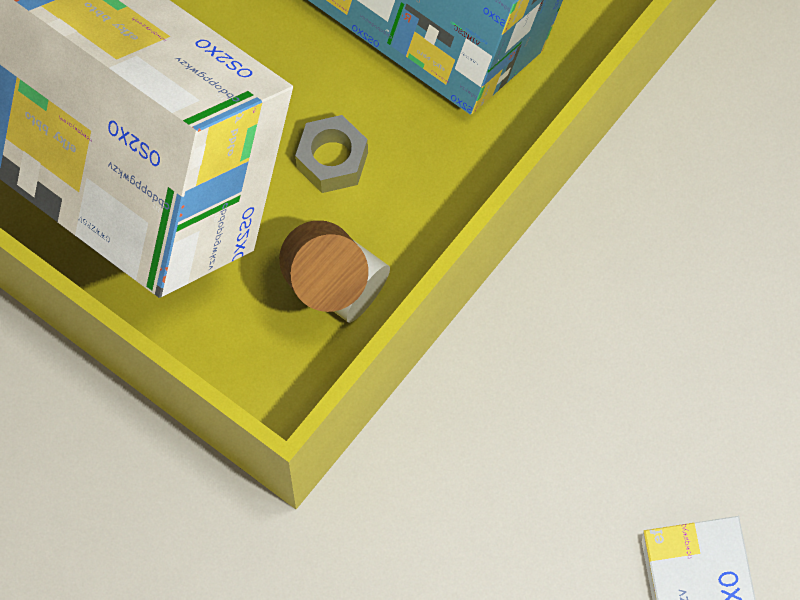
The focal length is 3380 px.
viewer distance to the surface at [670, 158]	171cm
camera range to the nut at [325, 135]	170cm
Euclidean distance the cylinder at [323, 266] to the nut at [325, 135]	11cm
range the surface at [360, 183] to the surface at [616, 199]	13cm
